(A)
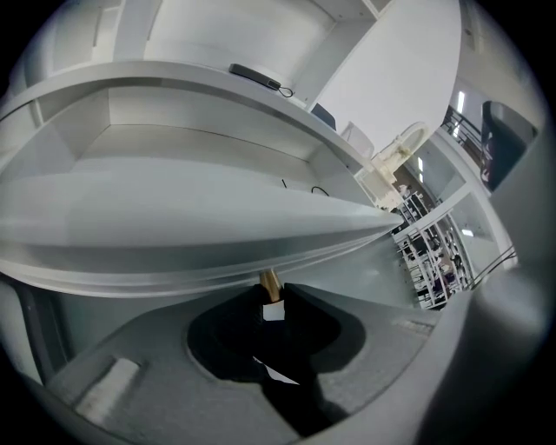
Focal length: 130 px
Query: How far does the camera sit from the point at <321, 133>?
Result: 6.3 inches.
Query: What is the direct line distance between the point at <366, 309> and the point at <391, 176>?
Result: 77.3 inches.
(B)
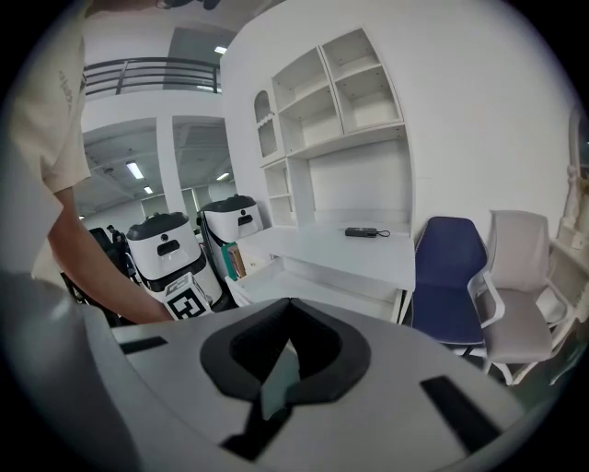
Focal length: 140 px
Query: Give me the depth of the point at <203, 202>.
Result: 215.6 inches.
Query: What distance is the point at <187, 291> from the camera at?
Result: 7.9 inches.
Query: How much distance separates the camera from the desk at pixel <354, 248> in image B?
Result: 22.4 inches.
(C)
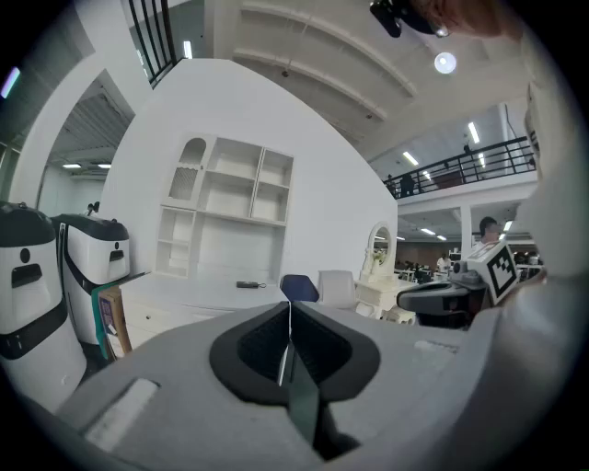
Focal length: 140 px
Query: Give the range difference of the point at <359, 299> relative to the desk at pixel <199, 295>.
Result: 31.6 inches.
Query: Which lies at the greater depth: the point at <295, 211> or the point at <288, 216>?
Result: The point at <295, 211>.
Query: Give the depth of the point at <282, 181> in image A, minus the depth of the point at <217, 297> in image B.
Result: -34.6 inches.
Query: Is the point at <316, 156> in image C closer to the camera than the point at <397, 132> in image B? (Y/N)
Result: N.
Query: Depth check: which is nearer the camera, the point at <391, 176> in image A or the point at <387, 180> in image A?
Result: The point at <387, 180> in image A.
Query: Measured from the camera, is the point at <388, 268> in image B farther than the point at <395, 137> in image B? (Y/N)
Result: N.
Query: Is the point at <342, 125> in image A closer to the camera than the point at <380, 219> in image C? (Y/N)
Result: Y.
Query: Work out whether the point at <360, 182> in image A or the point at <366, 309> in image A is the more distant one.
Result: The point at <360, 182> in image A.
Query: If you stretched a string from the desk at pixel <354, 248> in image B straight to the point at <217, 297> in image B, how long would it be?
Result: 49.3 inches.
